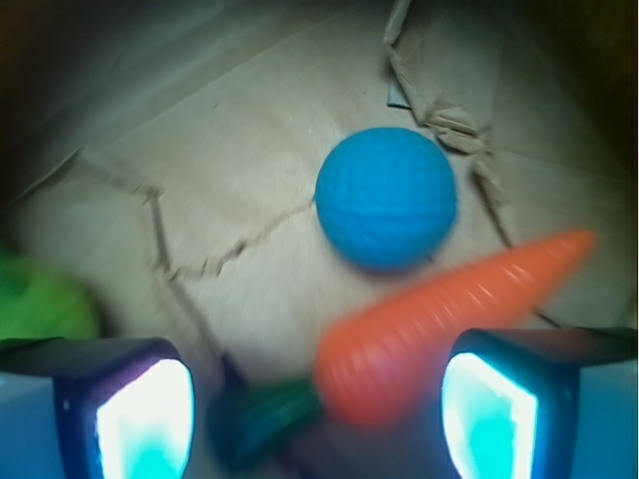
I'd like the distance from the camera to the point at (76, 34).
11.1 cm
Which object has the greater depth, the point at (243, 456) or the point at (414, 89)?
the point at (414, 89)
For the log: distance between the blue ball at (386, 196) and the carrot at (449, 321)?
3.9 cm
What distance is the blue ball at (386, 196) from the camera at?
8.7 cm
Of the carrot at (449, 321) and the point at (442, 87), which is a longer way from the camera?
the point at (442, 87)
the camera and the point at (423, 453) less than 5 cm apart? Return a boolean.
false
